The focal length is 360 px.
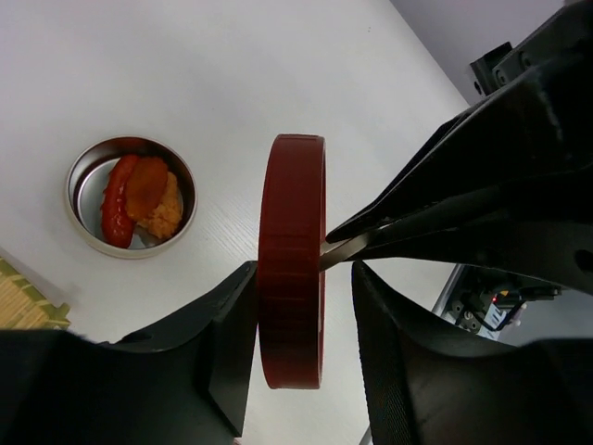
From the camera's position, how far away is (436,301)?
54.4 cm

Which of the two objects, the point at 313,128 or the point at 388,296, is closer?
the point at 388,296

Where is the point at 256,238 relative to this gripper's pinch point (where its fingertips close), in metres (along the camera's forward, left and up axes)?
(0.280, 0.054, 0.001)

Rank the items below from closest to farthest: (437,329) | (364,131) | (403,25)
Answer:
(437,329)
(364,131)
(403,25)

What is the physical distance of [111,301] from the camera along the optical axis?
34.9 cm

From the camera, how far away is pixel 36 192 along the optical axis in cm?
33.7

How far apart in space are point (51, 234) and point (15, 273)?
44mm

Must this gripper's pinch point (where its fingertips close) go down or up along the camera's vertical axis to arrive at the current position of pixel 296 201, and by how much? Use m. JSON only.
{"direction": "up", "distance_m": 0.026}

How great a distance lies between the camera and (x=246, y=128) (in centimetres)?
45.1

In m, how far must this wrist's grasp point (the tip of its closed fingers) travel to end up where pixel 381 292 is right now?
0.048

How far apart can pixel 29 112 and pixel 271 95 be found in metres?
0.266

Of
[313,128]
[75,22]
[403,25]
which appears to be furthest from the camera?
[403,25]

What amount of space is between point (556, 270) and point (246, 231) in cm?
36.1

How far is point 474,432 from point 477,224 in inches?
2.87

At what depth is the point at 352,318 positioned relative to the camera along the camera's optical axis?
0.470 m

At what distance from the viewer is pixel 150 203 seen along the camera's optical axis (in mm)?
337

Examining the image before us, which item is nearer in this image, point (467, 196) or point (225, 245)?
point (467, 196)

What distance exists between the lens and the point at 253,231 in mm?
430

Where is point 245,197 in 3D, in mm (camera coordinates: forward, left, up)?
(433, 67, 31)

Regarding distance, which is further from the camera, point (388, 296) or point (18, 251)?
point (18, 251)

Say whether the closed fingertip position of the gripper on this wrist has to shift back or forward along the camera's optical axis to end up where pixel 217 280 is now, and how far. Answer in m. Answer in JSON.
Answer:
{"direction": "forward", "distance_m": 0.250}

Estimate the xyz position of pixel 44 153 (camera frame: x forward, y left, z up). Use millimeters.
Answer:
(346, 248, 67)

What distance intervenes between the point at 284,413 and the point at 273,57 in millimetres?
447

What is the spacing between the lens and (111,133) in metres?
0.378

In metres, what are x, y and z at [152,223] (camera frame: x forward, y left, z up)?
(0.343, 0.142, -0.001)

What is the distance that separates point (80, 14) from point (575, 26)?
1.536ft

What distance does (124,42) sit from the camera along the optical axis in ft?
1.316
